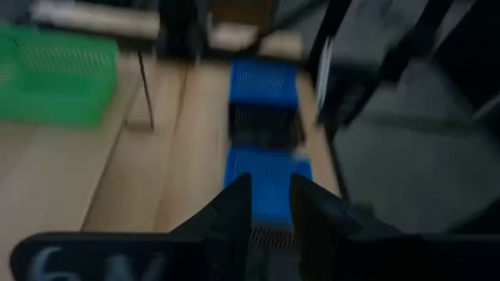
Determine whether the green basket seen at (58, 65) is positioned to the right of the gripper in the frame. True or false?
False.
What forward advance puts the fingertips level with the green basket seen at (58, 65)? A rough figure will do. Reply in plain English.
Only counting the approach direction, the green basket seen at (58, 65) is forward of the fingertip plane by 27 cm.
How far forward until the jaws are level with the blue basket seen at (271, 165)? A rough figure will do. Reply in plain English.
The approach depth from the fingertips to the blue basket seen at (271, 165) is about 33 cm.
I want to point straight at the green basket seen at (58, 65). In my camera view, up or down? Reply in plain English.
For the fingers to point right at the green basket seen at (58, 65), the wrist-cam view says move up.
